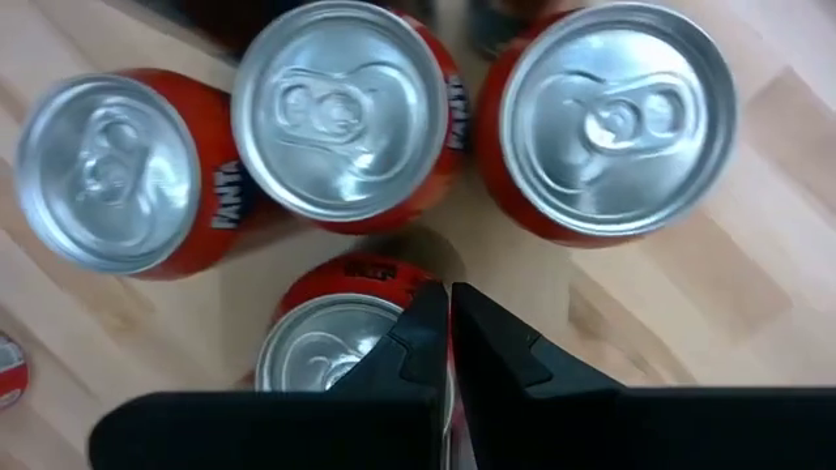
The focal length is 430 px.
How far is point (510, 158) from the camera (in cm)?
10.5
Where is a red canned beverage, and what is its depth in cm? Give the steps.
Pixel: (137, 189)
Opposite edges: (91, 75), (180, 276)
Span in the image = √((180 − 91)² + (276 − 75)²) = 220 px
True span ≈ 5.9 cm
Distance from the camera = focal length × true span ÷ span in the image = 430 × 5.9 ÷ 220 = 11.5 cm
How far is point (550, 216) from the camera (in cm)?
10.6
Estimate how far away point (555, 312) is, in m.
0.239
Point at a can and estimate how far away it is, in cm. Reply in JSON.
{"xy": [608, 112], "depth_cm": 10.1}
